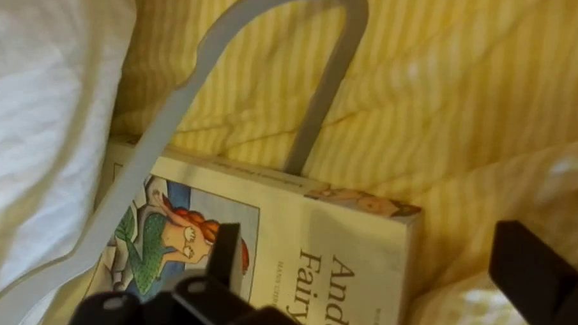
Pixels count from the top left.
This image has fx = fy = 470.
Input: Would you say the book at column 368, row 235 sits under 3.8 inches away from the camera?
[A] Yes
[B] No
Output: B
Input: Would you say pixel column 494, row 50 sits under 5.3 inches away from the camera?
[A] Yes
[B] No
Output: B
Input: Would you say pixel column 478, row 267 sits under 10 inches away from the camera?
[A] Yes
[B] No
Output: A
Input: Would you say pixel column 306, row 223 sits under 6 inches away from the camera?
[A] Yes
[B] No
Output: B
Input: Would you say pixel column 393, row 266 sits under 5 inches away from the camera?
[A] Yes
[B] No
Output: B
